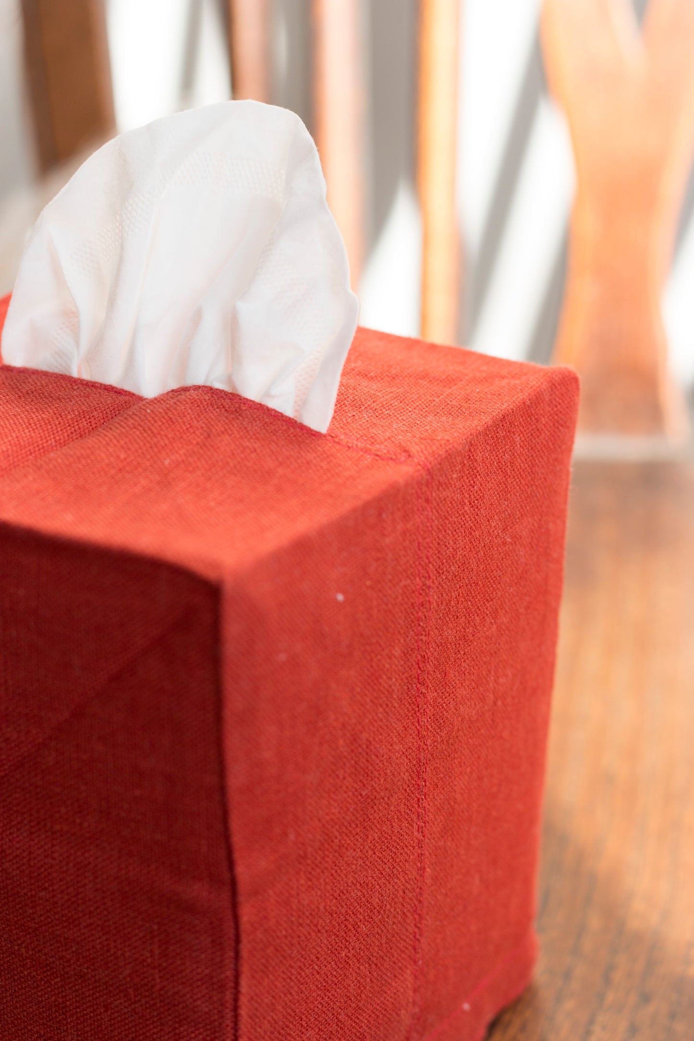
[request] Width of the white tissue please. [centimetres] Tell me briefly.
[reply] 7.0cm, roughly.
